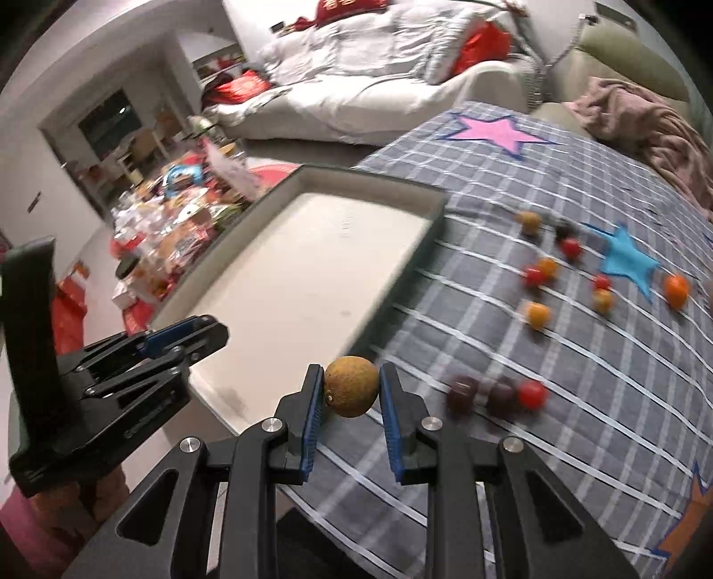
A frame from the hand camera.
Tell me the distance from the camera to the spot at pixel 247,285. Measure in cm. The scene depth at the spot at pixel 247,285 is 28.0cm.
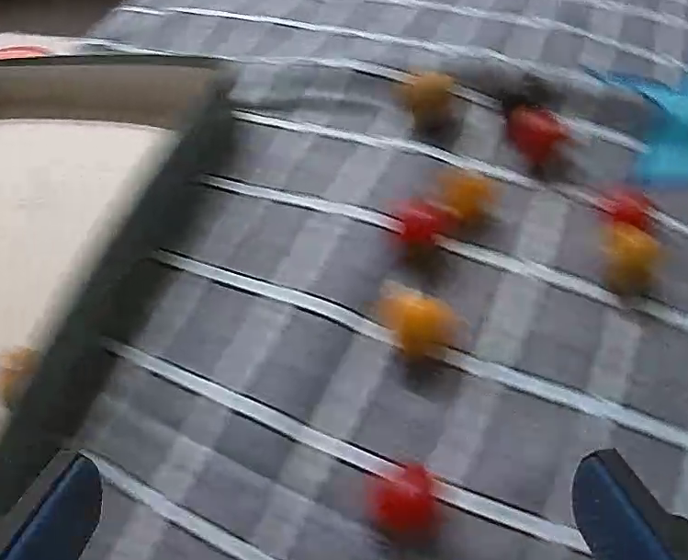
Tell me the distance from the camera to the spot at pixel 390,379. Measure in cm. The scene depth at the spot at pixel 390,379 is 18.3cm.
